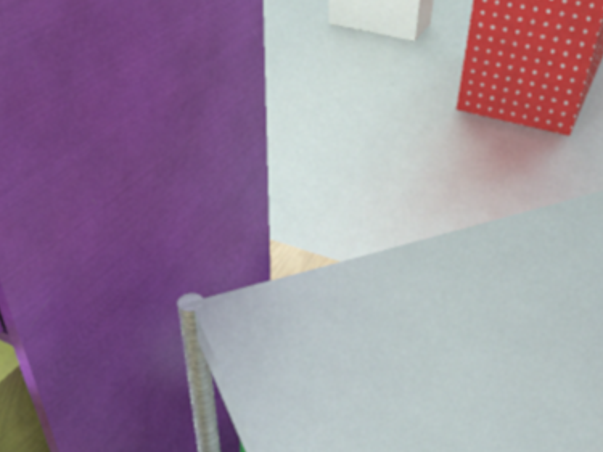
Can you tell how far pixel <327, 92> is from the camera? Report lengths in centimeters. Round it. Digits only.
=> 272
Which sits closer to the camera, pixel <232, 412> or pixel <222, 423>, in this frame?
=> pixel <232, 412>
Pixel <598, 12> — depth? Report lengths in centimeters. Round it. Digits only.
=> 222
What's the range from the camera to pixel <309, 336>? Report lengths in centimeters. Round it. Digits only.
=> 29
